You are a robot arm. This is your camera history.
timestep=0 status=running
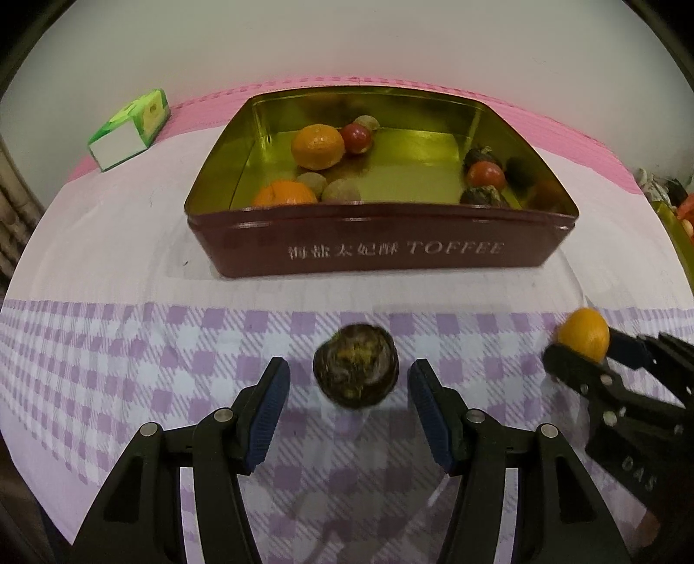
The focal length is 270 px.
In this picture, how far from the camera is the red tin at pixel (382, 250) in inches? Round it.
5 in
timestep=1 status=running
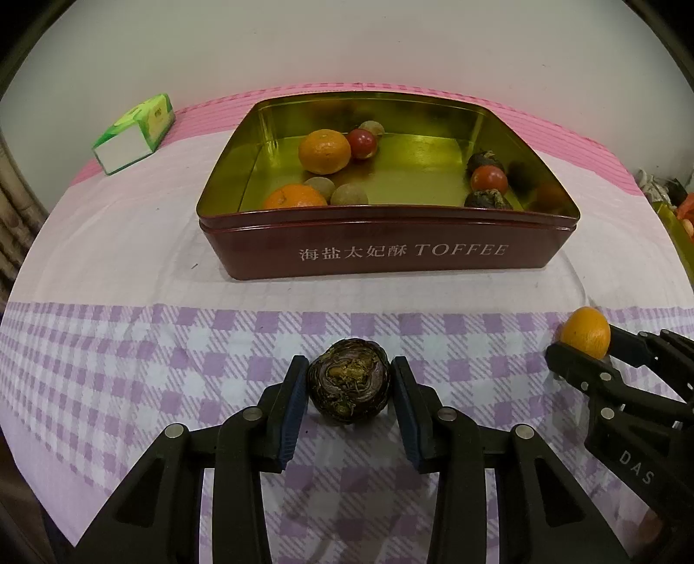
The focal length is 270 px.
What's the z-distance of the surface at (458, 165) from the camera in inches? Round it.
9 in
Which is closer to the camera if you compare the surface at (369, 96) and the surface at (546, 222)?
the surface at (546, 222)
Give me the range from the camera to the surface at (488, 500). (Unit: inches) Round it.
4 in
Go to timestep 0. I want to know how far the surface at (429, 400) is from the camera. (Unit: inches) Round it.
4 in
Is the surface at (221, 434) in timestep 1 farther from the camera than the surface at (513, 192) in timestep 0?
no
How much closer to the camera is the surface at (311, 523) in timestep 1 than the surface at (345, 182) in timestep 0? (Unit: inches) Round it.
3 in
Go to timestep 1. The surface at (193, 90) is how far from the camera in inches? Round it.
12 in
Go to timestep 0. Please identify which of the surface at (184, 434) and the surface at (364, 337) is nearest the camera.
the surface at (184, 434)
